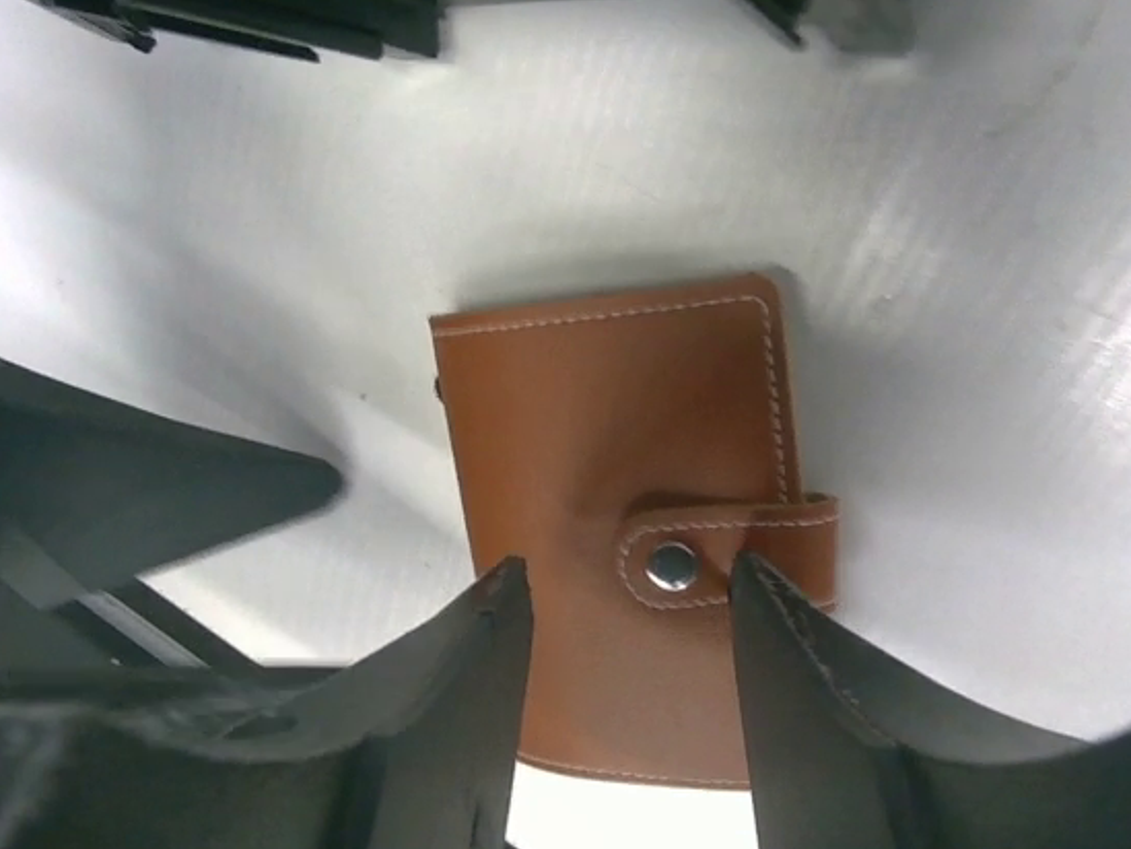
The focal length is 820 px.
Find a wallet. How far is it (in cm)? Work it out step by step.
Pixel: (596, 458)
Endpoints: (607, 293), (704, 787)
Size in pixels = √((704 − 607)² + (787 − 293)²) = 503 px
True size ≈ 10.5 cm
Distance = focal length × true size ÷ size in pixels = 820 × 10.5 ÷ 503 = 17.1 cm
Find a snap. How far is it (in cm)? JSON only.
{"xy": [672, 569], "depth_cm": 16.1}
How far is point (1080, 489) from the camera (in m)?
0.144
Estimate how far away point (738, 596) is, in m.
0.143
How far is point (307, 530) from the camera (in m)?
0.229
